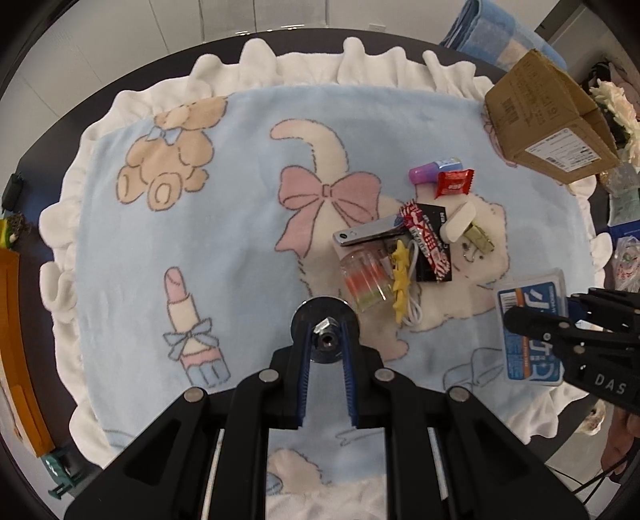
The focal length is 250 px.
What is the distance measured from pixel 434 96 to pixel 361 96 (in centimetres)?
9.5

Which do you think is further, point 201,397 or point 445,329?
point 445,329

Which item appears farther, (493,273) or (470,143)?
(470,143)

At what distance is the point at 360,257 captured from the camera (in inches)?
6.60

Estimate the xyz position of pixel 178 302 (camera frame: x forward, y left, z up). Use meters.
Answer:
(0.158, 0.109, -0.029)

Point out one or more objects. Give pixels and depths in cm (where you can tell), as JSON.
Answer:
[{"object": "nail clipper", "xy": [366, 234], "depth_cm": 16.2}, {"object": "round metal disc", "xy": [325, 322], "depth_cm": 11.9}, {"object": "blue cartoon blanket", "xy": [240, 200], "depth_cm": 17.6}, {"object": "small glass jar", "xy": [366, 282]}, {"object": "blue label", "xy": [514, 353]}, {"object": "brown cardboard box", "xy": [548, 120]}]

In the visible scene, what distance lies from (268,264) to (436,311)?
0.447 feet

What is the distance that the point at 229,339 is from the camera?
160 millimetres

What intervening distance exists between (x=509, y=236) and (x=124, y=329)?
1.218ft

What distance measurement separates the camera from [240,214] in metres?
0.174

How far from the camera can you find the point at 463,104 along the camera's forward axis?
219 mm

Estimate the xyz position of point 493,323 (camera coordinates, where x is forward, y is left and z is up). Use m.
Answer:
(0.185, -0.157, -0.056)

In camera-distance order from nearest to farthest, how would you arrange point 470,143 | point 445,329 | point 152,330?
point 152,330
point 445,329
point 470,143

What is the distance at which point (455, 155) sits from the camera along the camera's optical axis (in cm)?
20.6

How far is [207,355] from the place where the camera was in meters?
0.155

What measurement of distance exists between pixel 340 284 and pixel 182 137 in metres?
0.193

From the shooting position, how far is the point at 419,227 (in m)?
0.164

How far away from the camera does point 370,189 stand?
19.0cm
